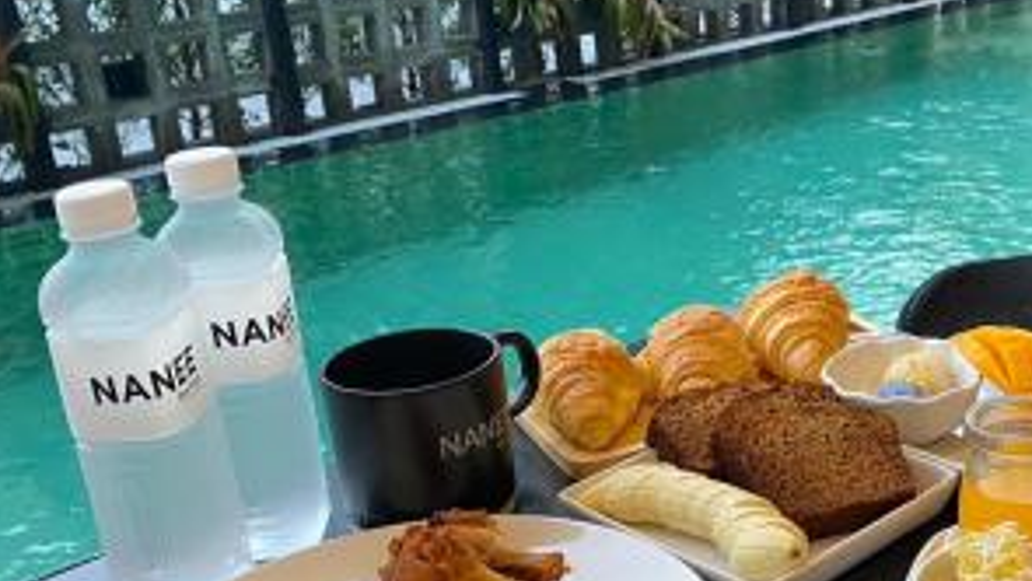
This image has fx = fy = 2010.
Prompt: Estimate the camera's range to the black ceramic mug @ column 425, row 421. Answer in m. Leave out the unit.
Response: 0.958

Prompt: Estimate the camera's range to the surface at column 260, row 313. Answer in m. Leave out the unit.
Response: 0.984

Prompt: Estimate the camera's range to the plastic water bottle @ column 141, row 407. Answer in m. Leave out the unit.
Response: 0.907

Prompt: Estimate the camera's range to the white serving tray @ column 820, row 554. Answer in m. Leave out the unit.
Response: 0.929

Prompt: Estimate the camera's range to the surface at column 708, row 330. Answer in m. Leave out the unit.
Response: 1.138

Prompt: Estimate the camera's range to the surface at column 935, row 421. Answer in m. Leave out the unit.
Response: 1.034

